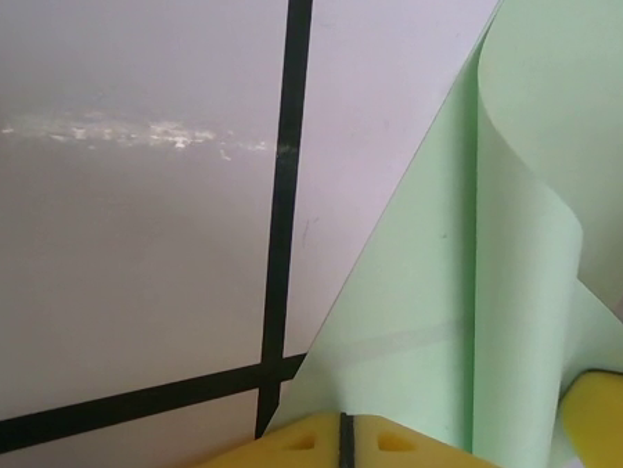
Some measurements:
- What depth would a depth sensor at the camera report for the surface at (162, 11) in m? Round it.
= 0.06
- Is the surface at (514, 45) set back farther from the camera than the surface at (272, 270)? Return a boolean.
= True
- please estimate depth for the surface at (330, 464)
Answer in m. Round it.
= 0.07
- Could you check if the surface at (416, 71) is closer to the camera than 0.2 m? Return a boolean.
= True
